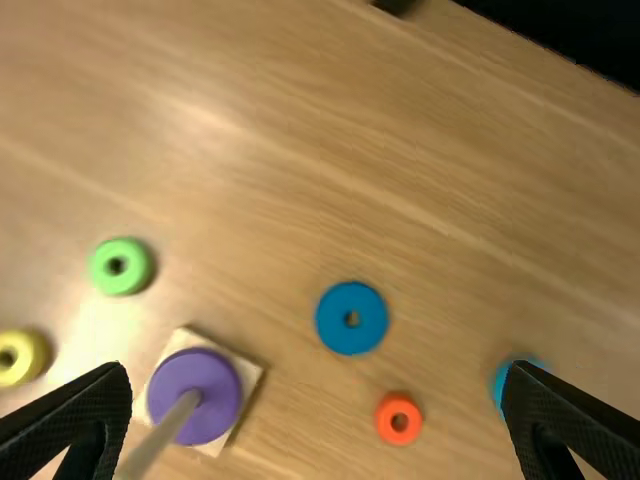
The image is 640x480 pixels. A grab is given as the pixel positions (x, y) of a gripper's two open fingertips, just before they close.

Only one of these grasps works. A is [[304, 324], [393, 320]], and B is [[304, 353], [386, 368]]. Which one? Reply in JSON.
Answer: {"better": "A", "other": "slips"}

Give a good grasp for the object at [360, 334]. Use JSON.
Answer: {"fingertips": [[328, 360], [369, 275]]}

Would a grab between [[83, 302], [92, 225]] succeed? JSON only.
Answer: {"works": false, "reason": "slips"}

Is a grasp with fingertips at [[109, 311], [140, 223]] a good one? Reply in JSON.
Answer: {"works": true}

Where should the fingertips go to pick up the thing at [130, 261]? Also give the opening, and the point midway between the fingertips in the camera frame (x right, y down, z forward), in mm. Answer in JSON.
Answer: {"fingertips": [[118, 306], [130, 229]], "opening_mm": 70, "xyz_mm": [-172, 24, 352]}

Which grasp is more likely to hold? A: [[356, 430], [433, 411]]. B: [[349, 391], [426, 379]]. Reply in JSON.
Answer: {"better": "A", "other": "slips"}

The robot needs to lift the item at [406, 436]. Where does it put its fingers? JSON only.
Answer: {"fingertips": [[369, 439], [420, 391]]}

